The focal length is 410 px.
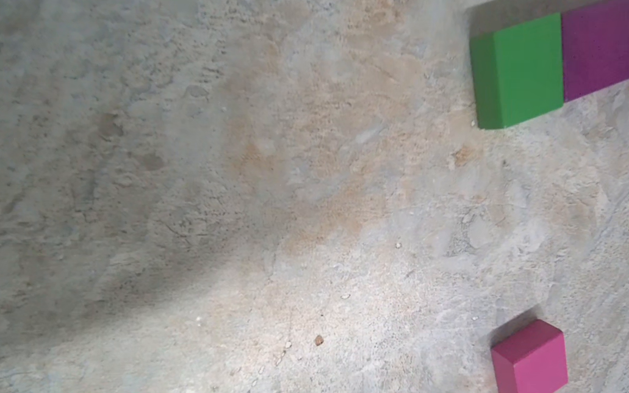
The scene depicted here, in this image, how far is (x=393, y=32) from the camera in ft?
0.470

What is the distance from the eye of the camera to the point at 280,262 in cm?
14.2

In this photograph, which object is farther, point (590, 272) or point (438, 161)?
point (590, 272)

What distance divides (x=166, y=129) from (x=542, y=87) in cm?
12.7

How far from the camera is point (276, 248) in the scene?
14.1 cm

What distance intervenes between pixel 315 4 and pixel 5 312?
0.400ft

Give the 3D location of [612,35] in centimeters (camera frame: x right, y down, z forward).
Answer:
(11.1, -5.5, 15.2)

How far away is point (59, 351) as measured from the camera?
126mm

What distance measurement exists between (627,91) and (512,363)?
12.4cm

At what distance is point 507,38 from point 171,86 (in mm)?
107

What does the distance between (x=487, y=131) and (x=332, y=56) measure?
0.219 feet

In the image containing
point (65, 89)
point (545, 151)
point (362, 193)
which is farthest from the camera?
point (545, 151)

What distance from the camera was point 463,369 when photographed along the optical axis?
0.172 metres

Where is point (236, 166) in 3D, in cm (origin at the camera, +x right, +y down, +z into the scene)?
(-2.4, -0.7, 13.4)

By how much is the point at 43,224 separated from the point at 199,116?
5.1 centimetres

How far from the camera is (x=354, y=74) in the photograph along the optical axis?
5.56 inches

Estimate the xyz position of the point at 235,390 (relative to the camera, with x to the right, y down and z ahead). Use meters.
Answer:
(-0.028, 0.066, 0.143)

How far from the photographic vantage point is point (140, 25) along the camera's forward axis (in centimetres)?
12.3

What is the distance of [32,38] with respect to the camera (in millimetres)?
117

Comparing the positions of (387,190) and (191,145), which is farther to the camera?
(387,190)

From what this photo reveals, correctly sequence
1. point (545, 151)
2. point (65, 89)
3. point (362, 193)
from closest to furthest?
point (65, 89) < point (362, 193) < point (545, 151)

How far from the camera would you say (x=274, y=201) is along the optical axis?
0.139 metres

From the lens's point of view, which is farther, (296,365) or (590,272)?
(590,272)
